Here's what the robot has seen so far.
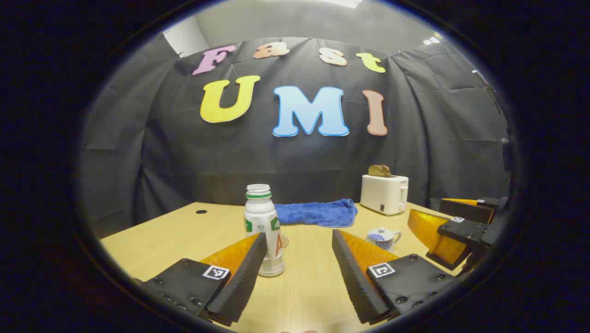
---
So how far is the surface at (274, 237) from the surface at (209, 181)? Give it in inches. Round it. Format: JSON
{"estimate_in": 24}
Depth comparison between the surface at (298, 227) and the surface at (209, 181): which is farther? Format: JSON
{"estimate": "surface at (209, 181)"}
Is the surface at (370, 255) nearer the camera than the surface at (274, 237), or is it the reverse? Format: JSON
{"estimate": "surface at (370, 255)"}
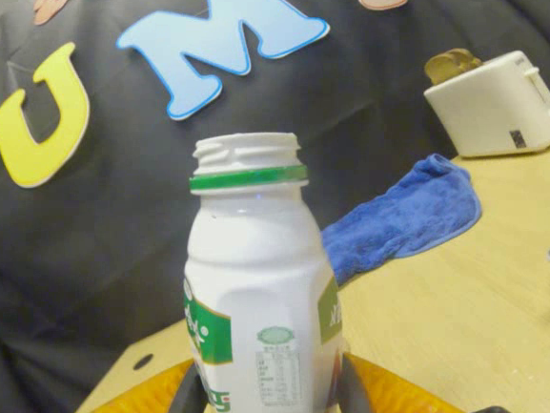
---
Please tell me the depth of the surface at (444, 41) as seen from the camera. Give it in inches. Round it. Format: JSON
{"estimate_in": 20}
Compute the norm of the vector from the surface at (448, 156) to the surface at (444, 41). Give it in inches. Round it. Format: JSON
{"estimate_in": 12}
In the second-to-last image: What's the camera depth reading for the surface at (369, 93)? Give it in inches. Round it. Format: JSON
{"estimate_in": 28}
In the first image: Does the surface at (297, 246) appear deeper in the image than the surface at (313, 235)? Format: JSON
{"estimate": false}
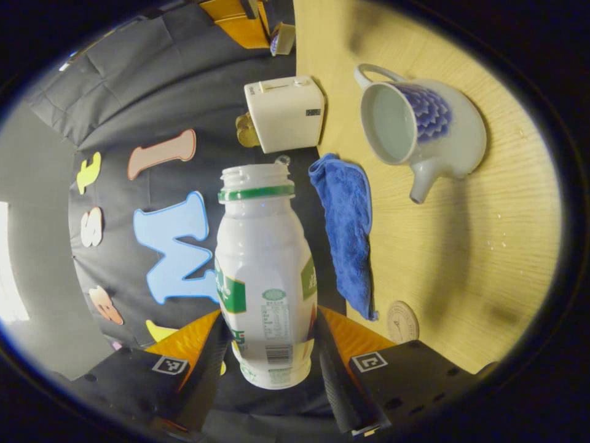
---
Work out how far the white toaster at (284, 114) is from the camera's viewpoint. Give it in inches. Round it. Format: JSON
{"estimate_in": 14}
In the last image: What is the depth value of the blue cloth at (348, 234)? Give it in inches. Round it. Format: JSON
{"estimate_in": 15}
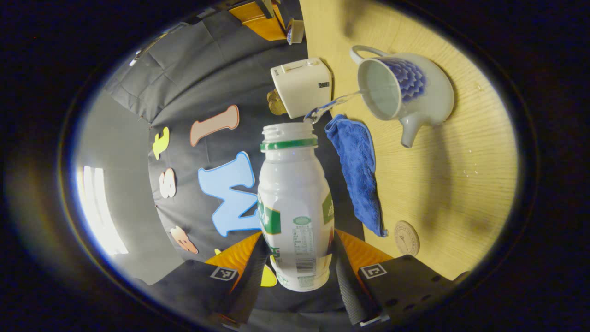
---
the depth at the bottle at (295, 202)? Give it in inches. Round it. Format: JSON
{"estimate_in": 4}
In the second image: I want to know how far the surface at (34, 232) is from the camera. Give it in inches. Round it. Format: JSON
{"estimate_in": 23}
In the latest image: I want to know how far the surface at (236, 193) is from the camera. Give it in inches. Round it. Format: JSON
{"estimate_in": 24}
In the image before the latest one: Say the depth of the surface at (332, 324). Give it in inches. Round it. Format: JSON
{"estimate_in": 4}
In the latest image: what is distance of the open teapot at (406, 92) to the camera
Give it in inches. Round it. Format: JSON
{"estimate_in": 3}
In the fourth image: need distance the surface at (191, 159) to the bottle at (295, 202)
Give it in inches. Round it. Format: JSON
{"estimate_in": 33}
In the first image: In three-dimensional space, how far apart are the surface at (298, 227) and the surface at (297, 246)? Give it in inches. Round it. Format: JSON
{"estimate_in": 5}
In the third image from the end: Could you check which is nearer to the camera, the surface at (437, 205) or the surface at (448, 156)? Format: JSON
{"estimate": "surface at (437, 205)"}
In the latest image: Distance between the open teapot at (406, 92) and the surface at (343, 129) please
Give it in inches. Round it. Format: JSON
{"estimate_in": 13}
